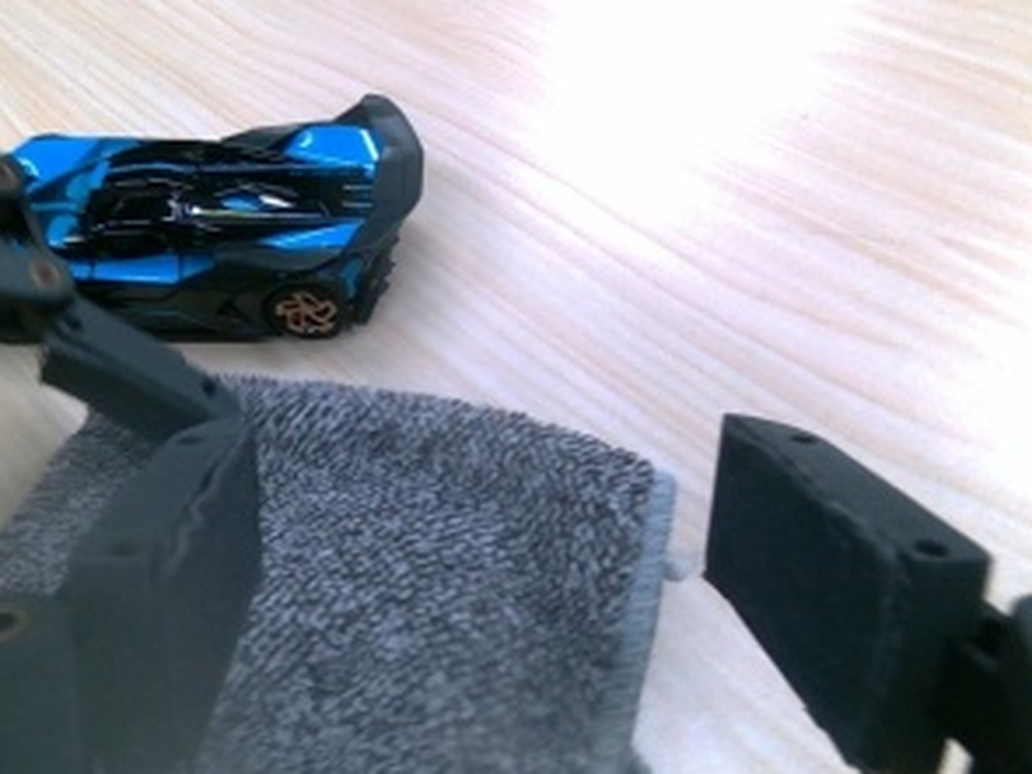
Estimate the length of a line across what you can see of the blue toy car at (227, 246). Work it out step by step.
True size ≈ 5.7 cm
Opposite edges: (215, 142), (239, 337)
Apparent size = √((239 - 215)² + (337 - 142)²) = 196 px
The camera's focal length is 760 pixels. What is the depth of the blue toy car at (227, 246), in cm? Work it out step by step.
Distance from the camera = focal length · true size / apparent size = 760 · 5.7 / 196 = 22.1 cm
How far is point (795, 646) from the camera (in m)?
0.083
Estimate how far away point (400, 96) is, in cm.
27.9
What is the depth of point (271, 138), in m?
0.227
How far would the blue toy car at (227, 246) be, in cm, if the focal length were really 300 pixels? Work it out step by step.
Distance from the camera = focal length · true size / apparent size = 300 · 5.7 / 196 = 8.7 cm
